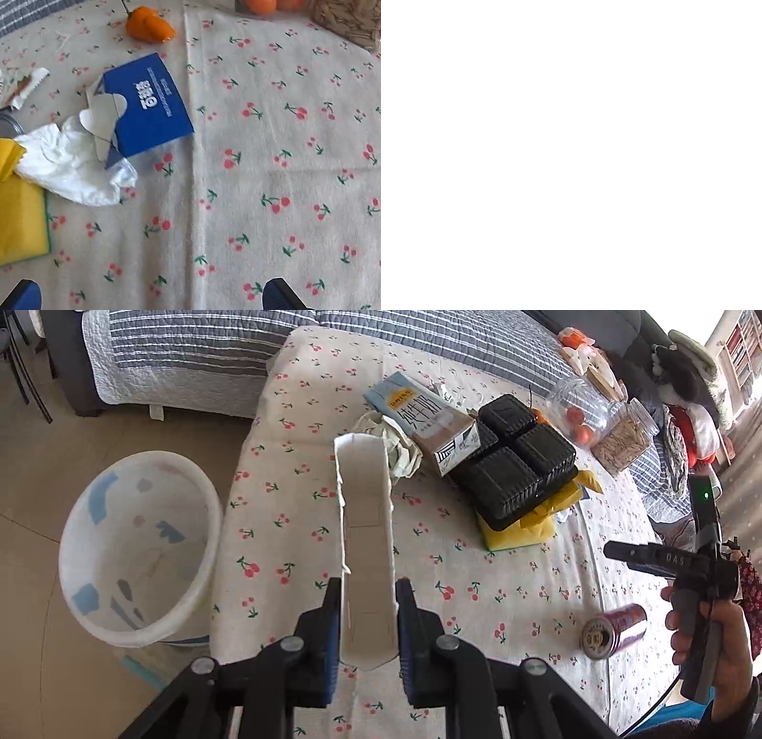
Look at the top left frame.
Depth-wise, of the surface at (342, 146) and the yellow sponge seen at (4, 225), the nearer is the yellow sponge seen at (4, 225).
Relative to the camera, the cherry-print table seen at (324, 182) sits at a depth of 16.3 cm.
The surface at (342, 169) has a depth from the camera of 16.7 cm.
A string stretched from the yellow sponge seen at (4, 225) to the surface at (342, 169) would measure 23.6 cm.
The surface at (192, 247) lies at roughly 15.0 cm from the camera.
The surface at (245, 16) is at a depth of 24.5 cm.
